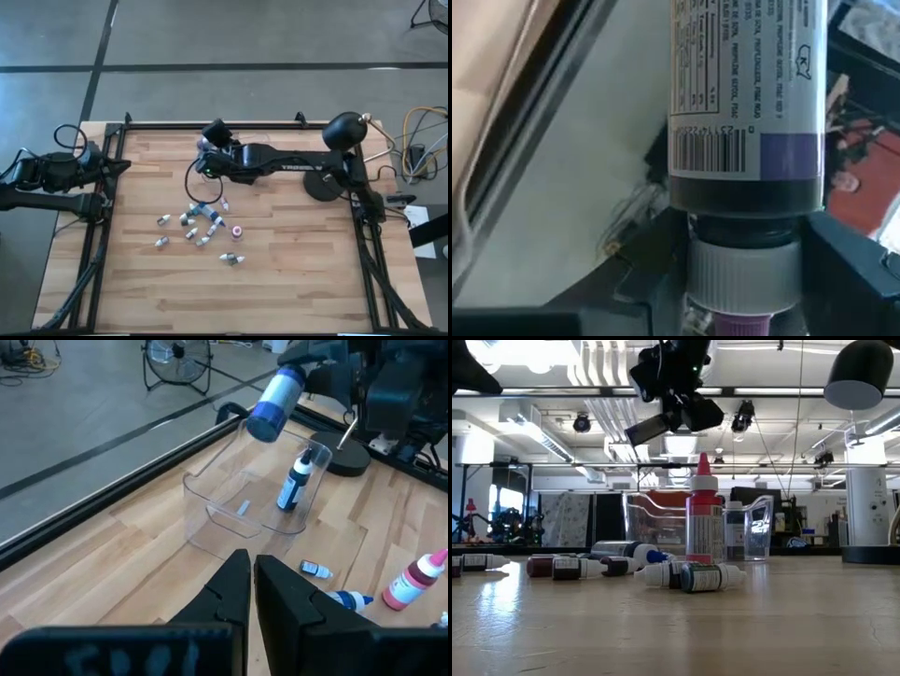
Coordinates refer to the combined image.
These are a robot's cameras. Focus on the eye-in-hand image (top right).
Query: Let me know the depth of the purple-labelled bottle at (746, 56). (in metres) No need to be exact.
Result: 0.08m from the camera.
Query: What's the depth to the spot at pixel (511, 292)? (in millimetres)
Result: I'd say 2232mm.
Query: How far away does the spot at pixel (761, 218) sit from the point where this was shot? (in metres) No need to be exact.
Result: I'd estimate 0.08m.
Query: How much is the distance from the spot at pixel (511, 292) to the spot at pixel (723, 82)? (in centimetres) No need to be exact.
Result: 241cm
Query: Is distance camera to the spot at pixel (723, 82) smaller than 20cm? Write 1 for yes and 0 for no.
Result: 1
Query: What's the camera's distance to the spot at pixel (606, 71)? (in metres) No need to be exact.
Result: Its depth is about 1.90m.
